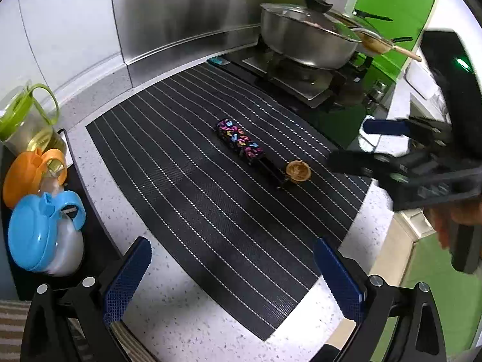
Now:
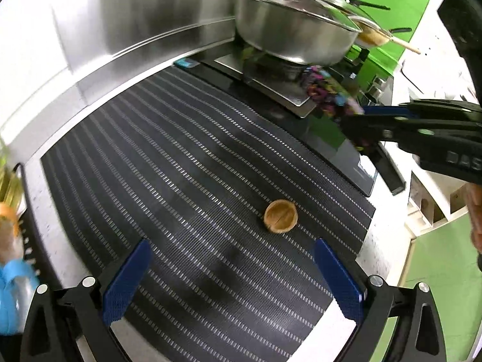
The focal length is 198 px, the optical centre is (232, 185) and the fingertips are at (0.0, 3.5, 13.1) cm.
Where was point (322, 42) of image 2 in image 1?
[328, 50]
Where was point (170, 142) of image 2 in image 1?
[197, 127]
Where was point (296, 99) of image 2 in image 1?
[308, 94]
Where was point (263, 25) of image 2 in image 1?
[283, 35]
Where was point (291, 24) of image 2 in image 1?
[305, 35]
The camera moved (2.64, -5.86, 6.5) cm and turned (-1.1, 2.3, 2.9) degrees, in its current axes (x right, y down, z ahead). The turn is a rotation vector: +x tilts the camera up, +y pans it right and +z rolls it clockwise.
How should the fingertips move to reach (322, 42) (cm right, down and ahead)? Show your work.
Same point in image 1: (328, 50)
Lens distortion: too large to triangulate
Depth ~ 19.8 cm
Right of the camera ~ 12.3 cm
Down from the camera ~ -19.5 cm
Offset = (right, down, depth) - fingertips = (12.3, -19.5, 19.8) - (0.0, 3.5, 13.1) = (12.3, -23.0, 6.7) cm
Between the fingers? no
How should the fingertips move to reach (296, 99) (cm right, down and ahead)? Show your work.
Same point in image 1: (308, 94)
Lens distortion: too large to triangulate
Depth ~ 29.1 cm
Right of the camera ~ 10.5 cm
Down from the camera ~ -14.0 cm
Offset = (right, down, depth) - fingertips = (10.5, -14.0, 29.1) - (0.0, 3.5, 13.1) = (10.5, -17.5, 16.0) cm
Between the fingers? no
